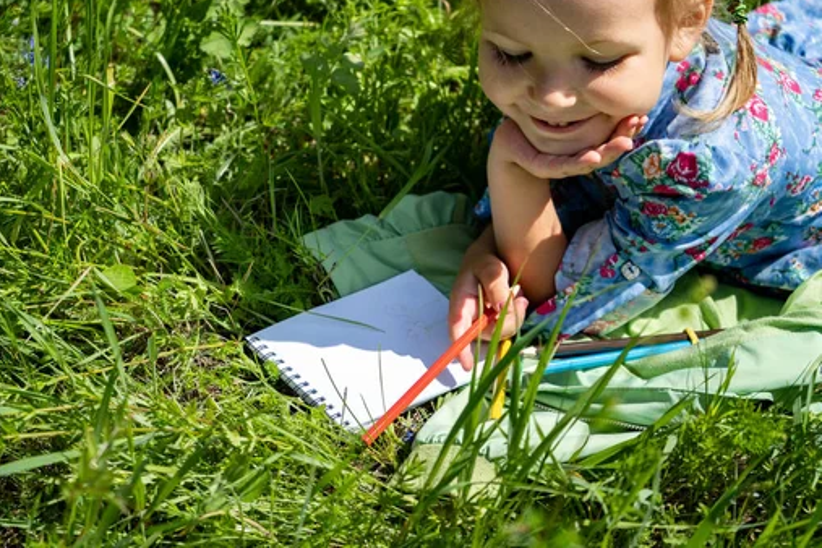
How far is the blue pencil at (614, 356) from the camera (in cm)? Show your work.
Opposite edges: (546, 366), (689, 346)
Actual size across the view ≈ 30.1 cm
Size in the image = √((689 − 546)² + (366 − 346)²) = 144 px
Focal length ≈ 1190 px
Distance = focal length × actual size / size in the image = 1190 × 30.1 / 144 = 248.7 cm
